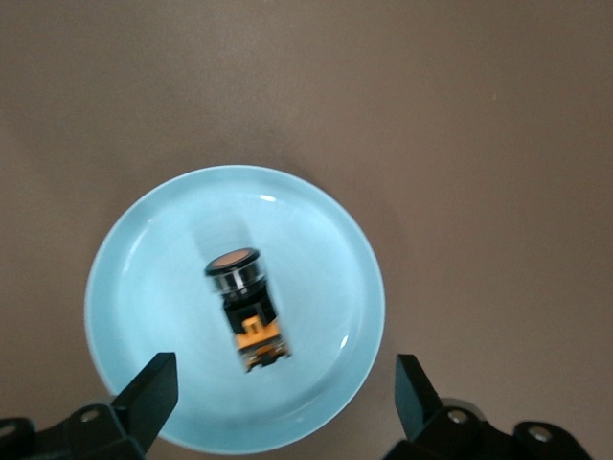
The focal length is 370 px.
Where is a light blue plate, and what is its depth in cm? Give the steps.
Location: (151, 302)
Edge pixels: (126, 211), (346, 403)
Size in pixels = sqrt((346 - 126)**2 + (403 - 211)**2) = 292 px
Real size ~ 18.7 cm
Depth = focal length * real size / size in pixels = 370 * 18.7 / 292 = 23.7 cm
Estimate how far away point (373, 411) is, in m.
0.266
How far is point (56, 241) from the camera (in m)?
0.239
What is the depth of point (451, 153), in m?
0.259
